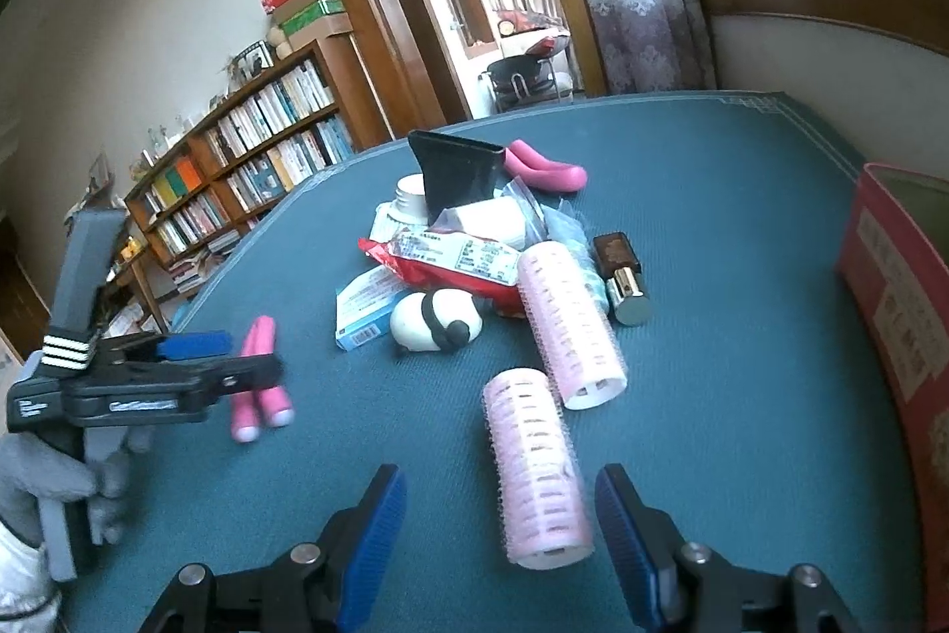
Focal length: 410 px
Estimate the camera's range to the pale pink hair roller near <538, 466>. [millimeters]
122 mm from the camera.
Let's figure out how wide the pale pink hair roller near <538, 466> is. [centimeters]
About 2.5 cm across.
